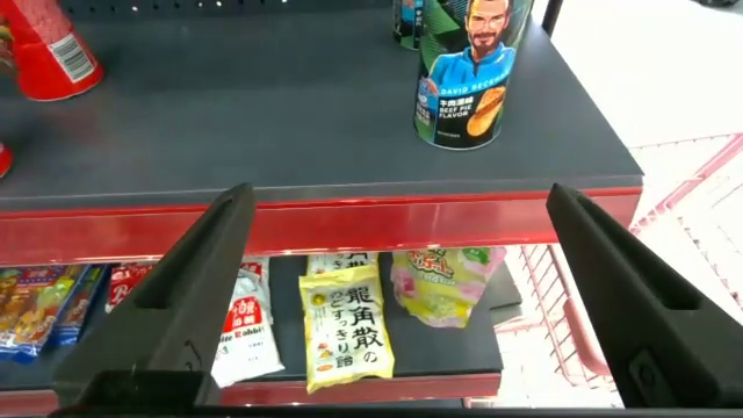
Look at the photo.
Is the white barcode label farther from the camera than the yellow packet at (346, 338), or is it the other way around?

yellow packet

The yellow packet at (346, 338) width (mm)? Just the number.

126

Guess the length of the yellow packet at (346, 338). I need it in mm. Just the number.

176

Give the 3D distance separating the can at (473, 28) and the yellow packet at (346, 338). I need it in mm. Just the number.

494

